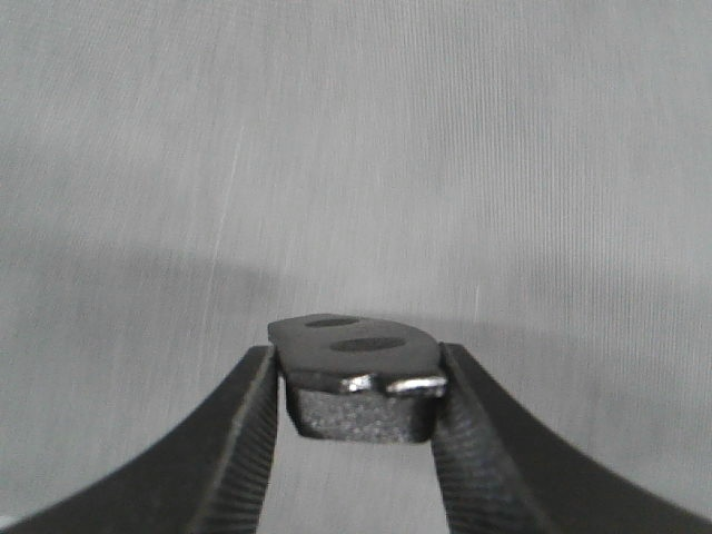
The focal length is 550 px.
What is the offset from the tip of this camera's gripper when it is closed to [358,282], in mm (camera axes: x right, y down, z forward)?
(1, -15, 115)

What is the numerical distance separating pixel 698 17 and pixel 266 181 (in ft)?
0.562

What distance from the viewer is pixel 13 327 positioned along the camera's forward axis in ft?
0.837

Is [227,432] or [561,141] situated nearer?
[227,432]

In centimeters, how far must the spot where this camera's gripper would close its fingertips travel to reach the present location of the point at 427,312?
12.1

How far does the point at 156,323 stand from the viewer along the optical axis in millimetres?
249

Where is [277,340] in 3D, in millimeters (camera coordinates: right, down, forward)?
(-20, 24, 140)

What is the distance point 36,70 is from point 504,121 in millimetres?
187

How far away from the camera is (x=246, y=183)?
0.746 feet

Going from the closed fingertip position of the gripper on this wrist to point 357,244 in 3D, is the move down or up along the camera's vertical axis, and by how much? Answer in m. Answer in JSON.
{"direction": "up", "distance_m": 0.032}

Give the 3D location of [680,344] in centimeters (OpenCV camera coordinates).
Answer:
(13.6, 4.0, 23.3)

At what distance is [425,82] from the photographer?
0.207 m

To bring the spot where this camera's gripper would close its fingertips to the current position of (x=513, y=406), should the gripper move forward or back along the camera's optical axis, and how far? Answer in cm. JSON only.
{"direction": "back", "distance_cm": 3.0}

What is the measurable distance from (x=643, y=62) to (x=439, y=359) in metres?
0.158

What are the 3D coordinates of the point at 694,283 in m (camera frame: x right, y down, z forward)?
(0.138, 0.014, 0.225)

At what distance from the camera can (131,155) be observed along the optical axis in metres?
0.228

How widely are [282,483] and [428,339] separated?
177mm

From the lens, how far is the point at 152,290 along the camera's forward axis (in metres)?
0.244

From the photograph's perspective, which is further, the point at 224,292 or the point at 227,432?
the point at 224,292

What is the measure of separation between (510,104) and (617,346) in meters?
0.113

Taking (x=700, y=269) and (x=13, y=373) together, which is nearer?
(x=700, y=269)

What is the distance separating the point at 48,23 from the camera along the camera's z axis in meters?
0.217

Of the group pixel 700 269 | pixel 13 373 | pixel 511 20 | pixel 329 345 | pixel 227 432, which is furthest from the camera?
pixel 13 373

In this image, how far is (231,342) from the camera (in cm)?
24.8

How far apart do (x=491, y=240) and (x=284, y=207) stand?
87 mm

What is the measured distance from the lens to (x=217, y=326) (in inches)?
9.71

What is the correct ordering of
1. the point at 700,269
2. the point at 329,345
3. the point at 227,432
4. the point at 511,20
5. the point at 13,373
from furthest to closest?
the point at 13,373 > the point at 700,269 > the point at 511,20 > the point at 329,345 > the point at 227,432
